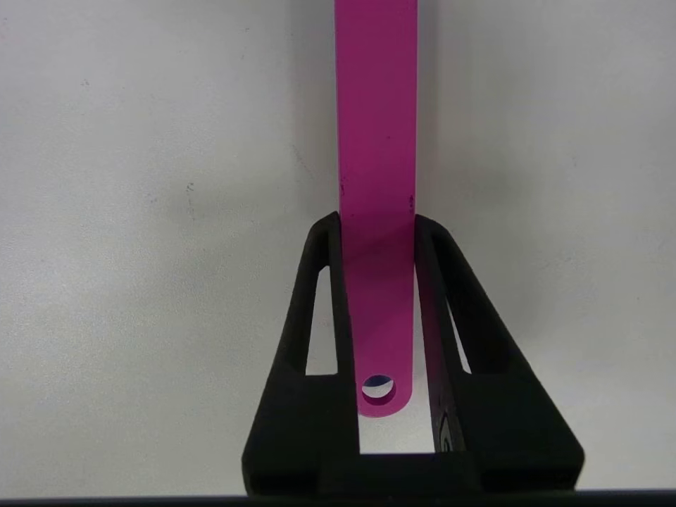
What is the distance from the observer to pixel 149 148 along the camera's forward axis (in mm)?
125

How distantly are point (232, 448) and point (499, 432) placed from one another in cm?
10.3

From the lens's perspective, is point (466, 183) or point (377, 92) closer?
point (377, 92)

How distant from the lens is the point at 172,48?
0.389 ft

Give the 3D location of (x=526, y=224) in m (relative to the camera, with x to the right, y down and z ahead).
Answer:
(0.054, -0.008, 0.130)

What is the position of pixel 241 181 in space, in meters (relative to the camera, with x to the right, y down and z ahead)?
(-0.027, -0.020, 0.127)

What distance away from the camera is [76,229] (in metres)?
0.130

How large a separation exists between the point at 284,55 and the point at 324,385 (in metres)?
0.086

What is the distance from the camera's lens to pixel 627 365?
140mm

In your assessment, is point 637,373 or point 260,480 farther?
point 637,373

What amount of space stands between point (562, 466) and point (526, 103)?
94 millimetres

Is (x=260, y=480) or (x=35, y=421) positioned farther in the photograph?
(x=35, y=421)

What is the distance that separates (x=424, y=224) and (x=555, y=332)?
0.198 ft

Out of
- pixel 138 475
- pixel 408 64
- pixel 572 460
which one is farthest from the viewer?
pixel 138 475

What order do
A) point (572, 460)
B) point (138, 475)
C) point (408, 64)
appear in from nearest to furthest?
1. point (572, 460)
2. point (408, 64)
3. point (138, 475)

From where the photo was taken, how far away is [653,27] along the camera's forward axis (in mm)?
118

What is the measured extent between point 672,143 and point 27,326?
0.637ft

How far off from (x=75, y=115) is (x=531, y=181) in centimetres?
12.7

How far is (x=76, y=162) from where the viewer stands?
0.411ft

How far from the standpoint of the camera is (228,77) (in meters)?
0.120

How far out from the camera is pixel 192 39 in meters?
0.118

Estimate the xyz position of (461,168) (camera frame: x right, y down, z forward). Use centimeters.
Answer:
(3.5, -2.4, 12.6)

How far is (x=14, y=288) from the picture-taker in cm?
13.4
